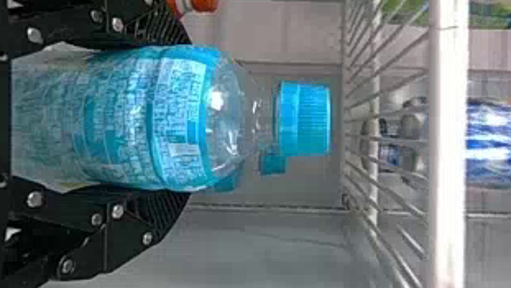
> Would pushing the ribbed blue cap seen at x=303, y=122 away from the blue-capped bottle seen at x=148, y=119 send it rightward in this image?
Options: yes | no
yes
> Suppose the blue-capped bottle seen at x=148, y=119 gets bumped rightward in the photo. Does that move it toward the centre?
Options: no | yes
yes
